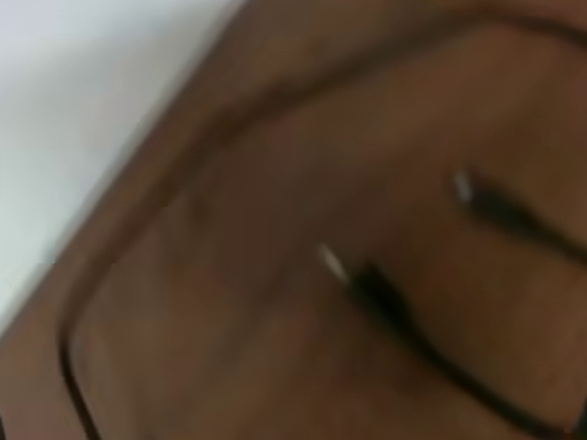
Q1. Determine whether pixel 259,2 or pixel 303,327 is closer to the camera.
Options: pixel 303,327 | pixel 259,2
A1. pixel 303,327

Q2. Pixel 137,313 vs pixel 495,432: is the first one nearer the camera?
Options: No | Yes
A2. No

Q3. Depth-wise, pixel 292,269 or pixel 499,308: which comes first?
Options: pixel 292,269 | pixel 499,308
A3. pixel 499,308

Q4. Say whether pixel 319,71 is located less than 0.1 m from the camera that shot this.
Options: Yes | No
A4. No

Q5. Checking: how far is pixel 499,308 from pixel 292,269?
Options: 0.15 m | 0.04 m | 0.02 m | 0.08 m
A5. 0.08 m

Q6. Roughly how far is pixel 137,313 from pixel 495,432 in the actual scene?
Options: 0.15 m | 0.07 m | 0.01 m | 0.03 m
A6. 0.15 m

